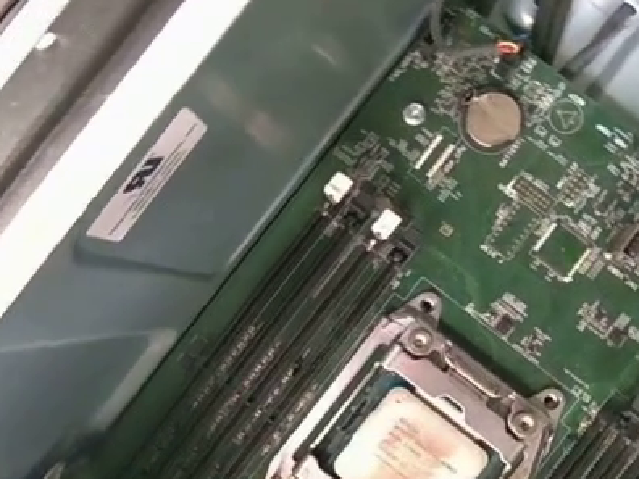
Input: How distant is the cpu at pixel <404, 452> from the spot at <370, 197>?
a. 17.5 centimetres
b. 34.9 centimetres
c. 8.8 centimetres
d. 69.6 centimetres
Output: c
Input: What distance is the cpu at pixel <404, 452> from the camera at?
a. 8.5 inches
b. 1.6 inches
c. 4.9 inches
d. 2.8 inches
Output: a
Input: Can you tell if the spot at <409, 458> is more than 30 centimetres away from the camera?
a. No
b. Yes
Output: a
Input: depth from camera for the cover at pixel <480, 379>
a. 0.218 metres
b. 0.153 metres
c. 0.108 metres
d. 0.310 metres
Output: a
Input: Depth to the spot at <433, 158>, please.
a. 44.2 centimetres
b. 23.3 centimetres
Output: b
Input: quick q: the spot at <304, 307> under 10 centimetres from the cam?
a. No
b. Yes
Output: a
